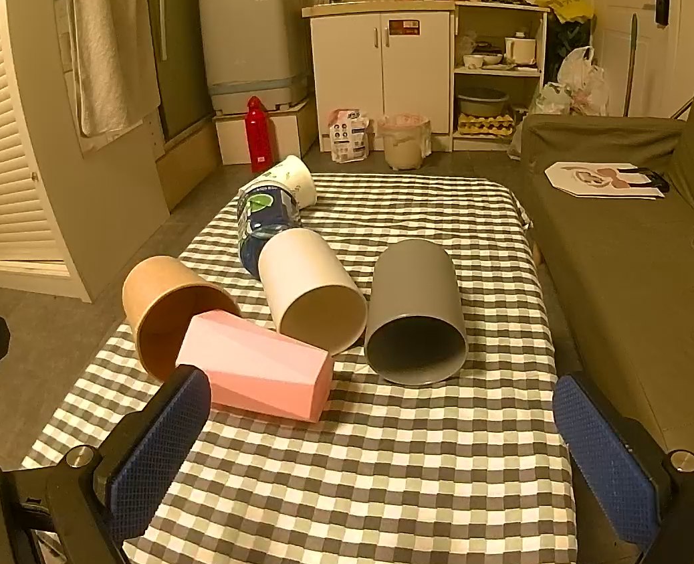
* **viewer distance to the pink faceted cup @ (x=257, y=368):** 25.4 centimeters
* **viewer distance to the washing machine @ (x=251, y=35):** 172.8 centimeters
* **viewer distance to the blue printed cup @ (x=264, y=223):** 38.3 centimeters
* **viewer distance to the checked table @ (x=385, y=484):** 23.3 centimeters
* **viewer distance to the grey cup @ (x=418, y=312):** 26.3 centimeters
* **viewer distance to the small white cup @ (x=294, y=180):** 49.0 centimeters
